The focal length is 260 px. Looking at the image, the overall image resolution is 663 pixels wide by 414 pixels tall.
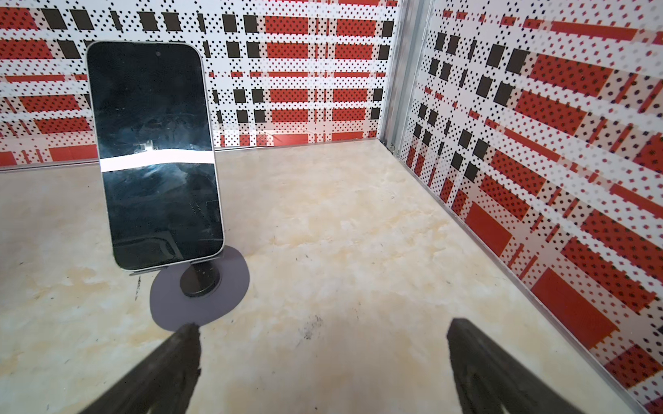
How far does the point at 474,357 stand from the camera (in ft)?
0.274

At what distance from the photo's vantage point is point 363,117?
51.1 cm

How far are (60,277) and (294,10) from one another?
424 millimetres

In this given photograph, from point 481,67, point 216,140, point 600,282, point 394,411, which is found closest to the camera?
point 394,411

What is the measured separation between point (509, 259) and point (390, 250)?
0.176 meters

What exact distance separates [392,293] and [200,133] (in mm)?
208

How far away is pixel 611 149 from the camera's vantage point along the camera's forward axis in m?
0.231

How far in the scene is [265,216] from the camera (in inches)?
12.24

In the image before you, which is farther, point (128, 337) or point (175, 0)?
point (175, 0)

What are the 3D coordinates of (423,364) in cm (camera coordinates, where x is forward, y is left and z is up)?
(20.0, -6.9, -11.1)

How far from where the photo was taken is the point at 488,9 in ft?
1.039

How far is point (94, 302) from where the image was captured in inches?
8.49

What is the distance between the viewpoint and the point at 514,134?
1.017 feet

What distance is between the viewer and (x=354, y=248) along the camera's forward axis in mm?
282

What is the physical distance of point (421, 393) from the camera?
18.6 centimetres

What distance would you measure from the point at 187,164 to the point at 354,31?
372 millimetres

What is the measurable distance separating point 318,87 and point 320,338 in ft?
1.293

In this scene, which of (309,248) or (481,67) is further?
(481,67)

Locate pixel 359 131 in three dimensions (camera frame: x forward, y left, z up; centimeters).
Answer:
(52.6, -5.7, 14.5)

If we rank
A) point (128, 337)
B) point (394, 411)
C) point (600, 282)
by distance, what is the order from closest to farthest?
point (394, 411) < point (128, 337) < point (600, 282)

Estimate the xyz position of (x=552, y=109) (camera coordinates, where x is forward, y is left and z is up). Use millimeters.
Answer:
(269, -226, 94)

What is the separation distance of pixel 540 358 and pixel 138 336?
316 millimetres

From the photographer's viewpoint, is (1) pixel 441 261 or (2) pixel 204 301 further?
(1) pixel 441 261
